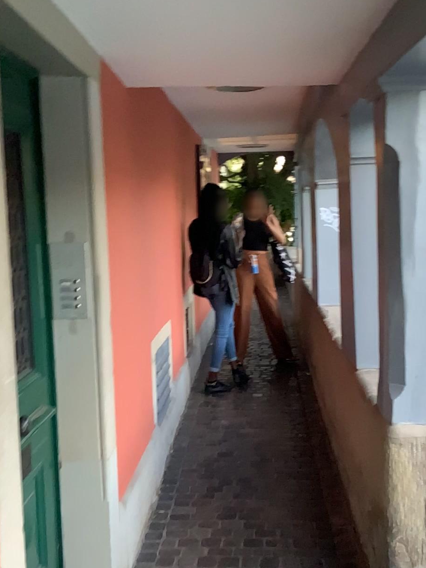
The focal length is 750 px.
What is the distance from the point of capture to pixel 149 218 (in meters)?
3.91

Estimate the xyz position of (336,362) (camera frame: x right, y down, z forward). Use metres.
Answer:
(0.64, 0.41, 3.87)

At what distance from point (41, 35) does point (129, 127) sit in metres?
1.49

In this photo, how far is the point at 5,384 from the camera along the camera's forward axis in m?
1.65

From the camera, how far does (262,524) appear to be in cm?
349

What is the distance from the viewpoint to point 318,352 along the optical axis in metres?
4.04

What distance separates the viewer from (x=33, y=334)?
253 centimetres

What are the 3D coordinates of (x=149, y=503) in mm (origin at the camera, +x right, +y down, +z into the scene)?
(-317, 1103, 3739)

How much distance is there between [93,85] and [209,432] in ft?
9.41

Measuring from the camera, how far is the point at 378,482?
254cm

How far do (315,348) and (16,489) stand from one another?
2554 mm

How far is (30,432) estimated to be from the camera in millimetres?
2559

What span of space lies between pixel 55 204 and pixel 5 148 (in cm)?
29

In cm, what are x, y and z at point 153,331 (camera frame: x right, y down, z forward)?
(-32, 25, 401)

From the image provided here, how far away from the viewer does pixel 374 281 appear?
2.50 meters

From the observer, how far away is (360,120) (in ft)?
9.93

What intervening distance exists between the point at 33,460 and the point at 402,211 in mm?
1523
